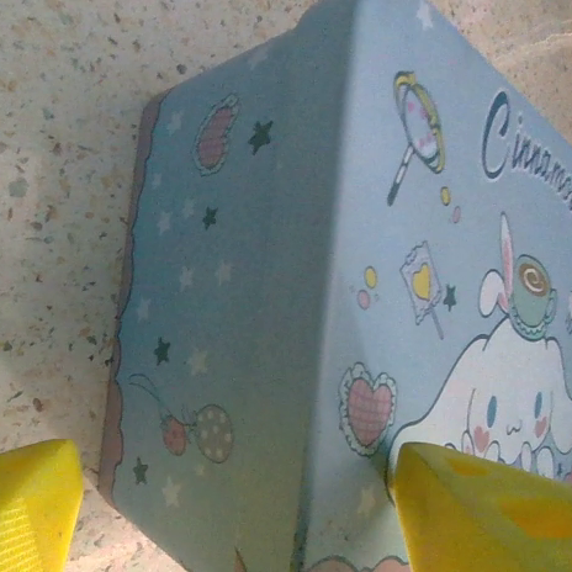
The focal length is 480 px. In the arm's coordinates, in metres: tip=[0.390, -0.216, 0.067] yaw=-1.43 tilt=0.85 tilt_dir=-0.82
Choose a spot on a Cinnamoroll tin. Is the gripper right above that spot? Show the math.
Cinnamoroll tin: pixel (329, 242)
Spot straight below the gripper: (237, 466)
Error right in the picture ≈ 0.003 m
Error up in the picture ≈ 0.042 m
Picture right, in the arm's axes = (cos(yaw), sin(yaw)) = (cos(-1.43), sin(-1.43)) = (0.140, -0.990)
Picture up, in the arm's axes = (-sin(yaw), cos(yaw)) = (0.990, 0.140)
Move = error right * picture right + error up * picture up = 0.003 * (0.140, -0.990) + 0.042 * (0.990, 0.140) = (0.042, 0.003) m
New position = tip + move = (0.390, -0.216) + (0.042, 0.003) = (0.432, -0.213) m
Length of the move = sqrt(0.042^2 + 0.003^2) = 0.042 m
Lined up (within 0.02 m)? 0.042 >= 0.02, so no
